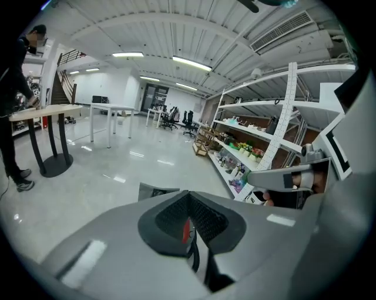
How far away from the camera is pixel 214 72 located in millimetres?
2742

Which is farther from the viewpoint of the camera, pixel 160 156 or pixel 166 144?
pixel 166 144

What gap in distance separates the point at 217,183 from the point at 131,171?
1.357m

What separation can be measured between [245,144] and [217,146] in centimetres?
98.3

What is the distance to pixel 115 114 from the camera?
69.77 inches

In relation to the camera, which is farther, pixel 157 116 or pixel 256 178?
pixel 157 116

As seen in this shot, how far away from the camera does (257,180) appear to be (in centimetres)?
10.8

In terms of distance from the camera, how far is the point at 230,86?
301.9cm

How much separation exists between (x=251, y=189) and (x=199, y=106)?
5.813 metres

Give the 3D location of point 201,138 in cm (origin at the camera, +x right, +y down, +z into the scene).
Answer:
(41.5, -29.1, 248.3)

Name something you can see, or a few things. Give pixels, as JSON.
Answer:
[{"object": "vacuum", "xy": [185, 229]}]

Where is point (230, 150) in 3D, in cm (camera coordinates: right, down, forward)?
(75.1, 3.7, 144.1)

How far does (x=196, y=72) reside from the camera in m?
3.128

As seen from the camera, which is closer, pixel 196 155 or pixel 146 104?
pixel 196 155

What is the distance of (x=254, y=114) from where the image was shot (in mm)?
1553

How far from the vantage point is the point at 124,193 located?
0.766 metres

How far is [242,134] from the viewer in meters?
1.952

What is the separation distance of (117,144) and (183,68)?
152.68 inches
